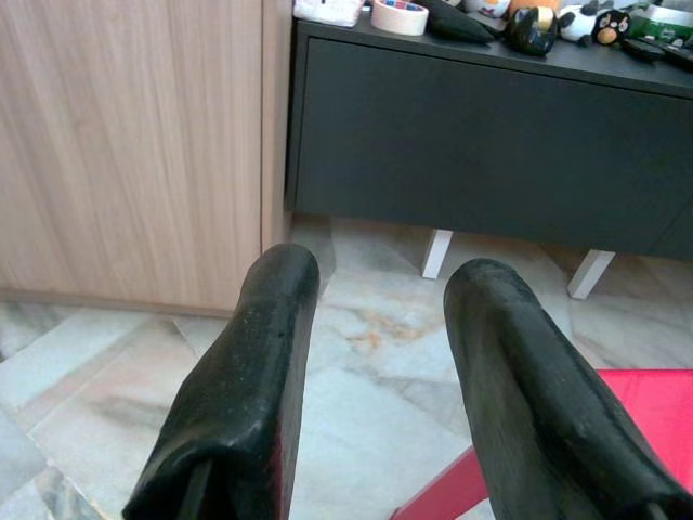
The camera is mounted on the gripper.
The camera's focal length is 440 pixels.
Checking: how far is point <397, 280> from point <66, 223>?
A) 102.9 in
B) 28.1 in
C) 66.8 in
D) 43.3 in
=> B) 28.1 in
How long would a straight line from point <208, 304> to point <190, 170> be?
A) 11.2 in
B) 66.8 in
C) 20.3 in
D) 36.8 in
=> A) 11.2 in
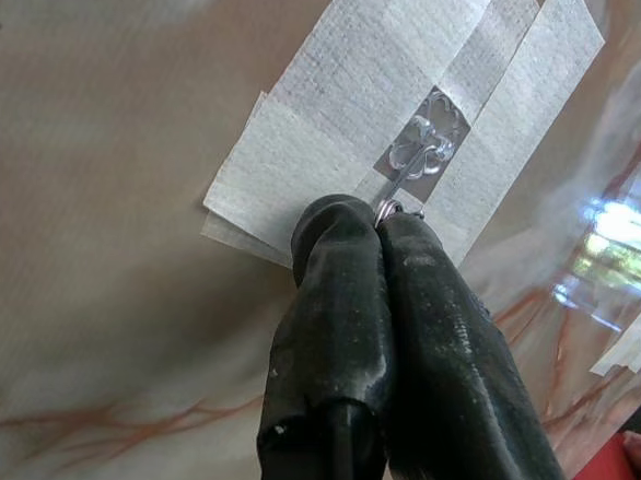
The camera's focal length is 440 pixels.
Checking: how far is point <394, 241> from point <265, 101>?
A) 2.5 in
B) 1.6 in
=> B) 1.6 in
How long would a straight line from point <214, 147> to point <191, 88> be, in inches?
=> 0.5 in
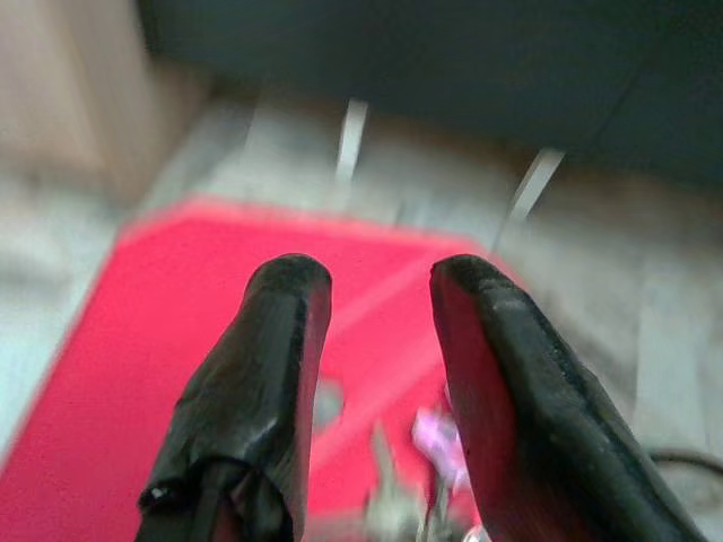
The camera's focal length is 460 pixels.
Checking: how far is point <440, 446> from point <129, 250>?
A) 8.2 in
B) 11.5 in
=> A) 8.2 in
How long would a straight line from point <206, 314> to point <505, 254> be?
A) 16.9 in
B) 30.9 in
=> B) 30.9 in
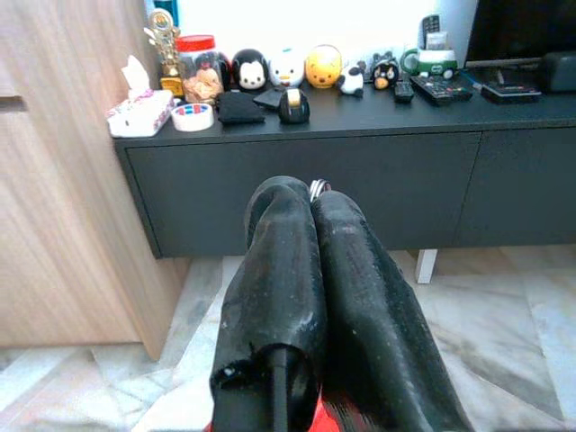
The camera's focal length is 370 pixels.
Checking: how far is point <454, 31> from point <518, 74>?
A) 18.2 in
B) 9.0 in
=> B) 9.0 in
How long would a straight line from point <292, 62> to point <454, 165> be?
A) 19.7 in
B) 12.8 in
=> A) 19.7 in
